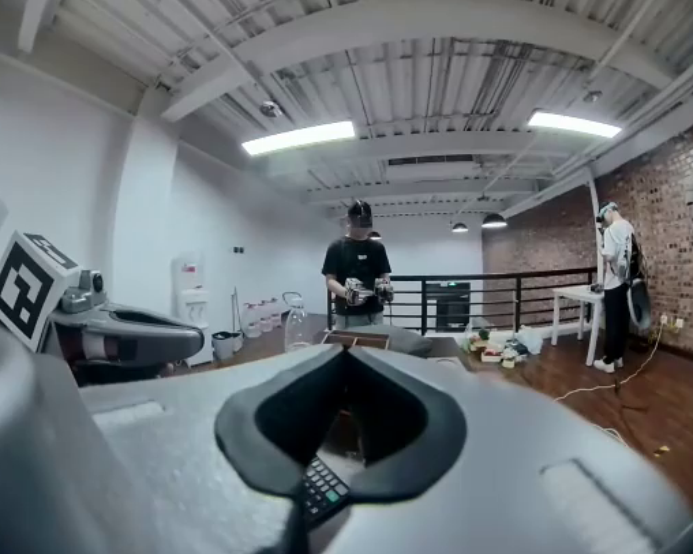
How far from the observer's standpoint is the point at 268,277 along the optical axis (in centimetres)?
366.6

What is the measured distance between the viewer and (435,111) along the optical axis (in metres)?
1.862

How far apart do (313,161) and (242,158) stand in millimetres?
1139

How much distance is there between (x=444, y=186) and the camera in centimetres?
385.7

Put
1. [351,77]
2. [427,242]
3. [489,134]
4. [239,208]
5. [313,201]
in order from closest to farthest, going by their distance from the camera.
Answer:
[351,77] < [489,134] < [239,208] < [313,201] < [427,242]

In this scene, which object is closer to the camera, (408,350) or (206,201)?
(408,350)

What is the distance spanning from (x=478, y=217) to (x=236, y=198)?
598.2 centimetres

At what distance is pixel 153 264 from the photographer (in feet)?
5.271

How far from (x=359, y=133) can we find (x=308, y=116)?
0.750m

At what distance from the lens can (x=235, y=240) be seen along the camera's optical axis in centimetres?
288.5

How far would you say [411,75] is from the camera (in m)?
1.367

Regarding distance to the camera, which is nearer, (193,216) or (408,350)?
(408,350)

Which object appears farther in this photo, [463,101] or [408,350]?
[463,101]

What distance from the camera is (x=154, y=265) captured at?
162.2 cm

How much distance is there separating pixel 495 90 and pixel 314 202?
13.468ft

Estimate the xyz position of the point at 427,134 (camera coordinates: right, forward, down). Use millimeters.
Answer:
(1134, 2304, -1922)

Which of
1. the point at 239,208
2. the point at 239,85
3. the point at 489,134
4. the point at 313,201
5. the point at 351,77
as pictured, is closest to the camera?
the point at 239,85

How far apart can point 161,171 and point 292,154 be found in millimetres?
1958

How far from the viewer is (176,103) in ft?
3.714

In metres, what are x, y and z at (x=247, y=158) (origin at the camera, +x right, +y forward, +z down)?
(-1.598, 2.758, -1.844)

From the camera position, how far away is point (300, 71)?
4.345ft

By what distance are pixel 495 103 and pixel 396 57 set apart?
1.341 m

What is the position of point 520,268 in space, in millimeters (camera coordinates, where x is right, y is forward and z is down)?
(4071, 4020, -79)
